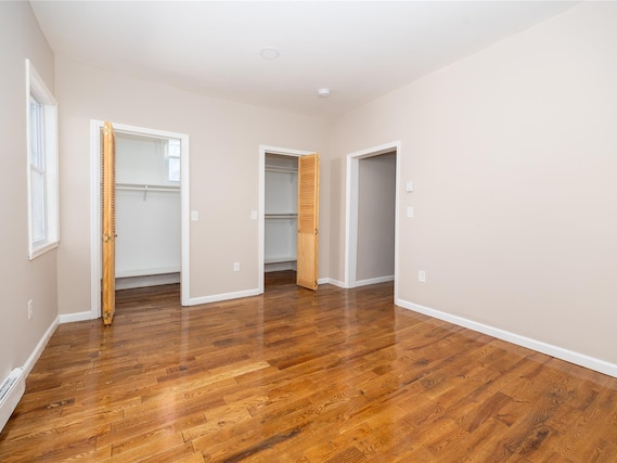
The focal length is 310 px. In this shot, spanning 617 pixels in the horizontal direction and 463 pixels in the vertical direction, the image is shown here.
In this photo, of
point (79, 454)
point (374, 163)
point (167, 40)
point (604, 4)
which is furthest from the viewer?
point (374, 163)

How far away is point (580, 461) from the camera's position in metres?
1.44

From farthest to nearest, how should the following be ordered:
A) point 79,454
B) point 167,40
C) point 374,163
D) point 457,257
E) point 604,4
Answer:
point 374,163
point 457,257
point 167,40
point 604,4
point 79,454

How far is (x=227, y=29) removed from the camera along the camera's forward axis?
8.23 feet

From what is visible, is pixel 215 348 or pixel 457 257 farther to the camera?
pixel 457 257

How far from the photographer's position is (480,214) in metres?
2.94

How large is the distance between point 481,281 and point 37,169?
13.4 ft

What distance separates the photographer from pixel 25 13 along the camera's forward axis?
2126 millimetres

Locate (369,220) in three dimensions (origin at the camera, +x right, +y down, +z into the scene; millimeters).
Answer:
(943, -169, 4852)

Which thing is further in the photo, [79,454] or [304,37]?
[304,37]

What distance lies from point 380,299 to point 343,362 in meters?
1.86

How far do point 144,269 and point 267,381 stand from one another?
3318 mm

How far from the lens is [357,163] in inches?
181

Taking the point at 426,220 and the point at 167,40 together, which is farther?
the point at 426,220

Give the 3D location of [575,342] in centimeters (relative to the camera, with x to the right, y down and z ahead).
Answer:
(201, 84, 238)

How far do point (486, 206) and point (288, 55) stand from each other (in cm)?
231

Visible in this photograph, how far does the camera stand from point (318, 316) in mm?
3410

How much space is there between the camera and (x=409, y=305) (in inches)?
145

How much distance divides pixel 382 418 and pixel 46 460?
1.60 metres

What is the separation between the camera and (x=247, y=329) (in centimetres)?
302

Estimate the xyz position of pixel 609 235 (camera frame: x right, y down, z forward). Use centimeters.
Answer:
(210, 3, 220)

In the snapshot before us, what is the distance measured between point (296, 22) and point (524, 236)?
8.35ft

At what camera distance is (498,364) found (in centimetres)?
233
